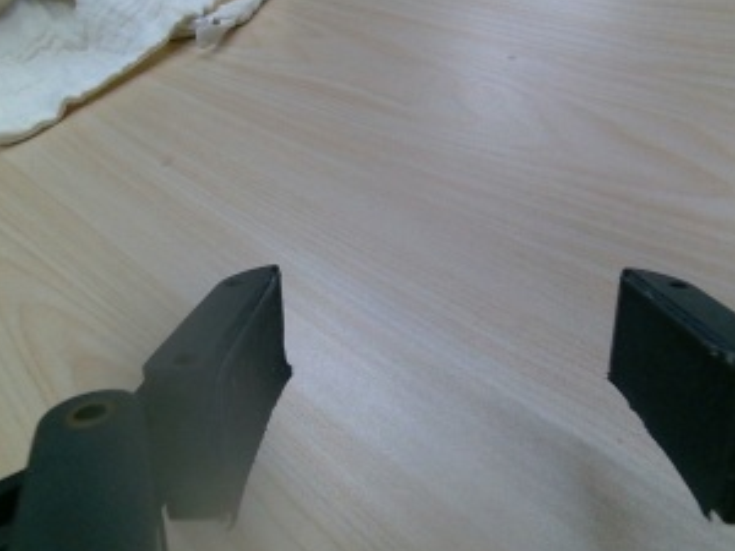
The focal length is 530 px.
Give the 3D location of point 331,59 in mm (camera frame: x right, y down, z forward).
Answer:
(-17, -108, 268)

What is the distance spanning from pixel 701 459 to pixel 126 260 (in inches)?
7.74

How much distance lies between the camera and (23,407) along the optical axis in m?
0.18

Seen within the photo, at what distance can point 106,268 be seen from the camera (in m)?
0.21

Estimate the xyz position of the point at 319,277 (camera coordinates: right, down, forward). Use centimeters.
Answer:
(-1.6, 0.1, 18.1)

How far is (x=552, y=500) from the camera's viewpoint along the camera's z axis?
12.2cm

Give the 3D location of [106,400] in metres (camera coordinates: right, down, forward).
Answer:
(-0.033, 0.016, 0.069)

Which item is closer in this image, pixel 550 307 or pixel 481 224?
pixel 550 307

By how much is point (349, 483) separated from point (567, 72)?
0.19m

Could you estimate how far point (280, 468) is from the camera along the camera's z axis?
0.468ft

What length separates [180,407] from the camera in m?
0.07

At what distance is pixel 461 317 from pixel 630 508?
0.07m

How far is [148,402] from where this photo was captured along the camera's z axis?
7.0cm

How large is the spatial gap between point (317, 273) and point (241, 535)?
0.08 m

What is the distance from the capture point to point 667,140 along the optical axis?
183 millimetres

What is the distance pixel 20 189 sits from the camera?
25.6 cm

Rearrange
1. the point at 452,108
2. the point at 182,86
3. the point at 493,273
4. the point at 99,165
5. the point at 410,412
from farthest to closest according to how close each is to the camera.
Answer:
the point at 182,86 → the point at 99,165 → the point at 452,108 → the point at 493,273 → the point at 410,412

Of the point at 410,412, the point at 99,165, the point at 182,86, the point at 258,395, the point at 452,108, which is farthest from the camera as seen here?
the point at 182,86

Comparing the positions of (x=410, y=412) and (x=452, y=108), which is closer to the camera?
(x=410, y=412)

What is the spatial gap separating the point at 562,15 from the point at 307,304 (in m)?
0.19

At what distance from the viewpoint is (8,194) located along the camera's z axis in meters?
0.26

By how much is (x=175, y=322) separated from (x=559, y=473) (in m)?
0.13

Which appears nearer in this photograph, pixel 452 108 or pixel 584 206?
pixel 584 206
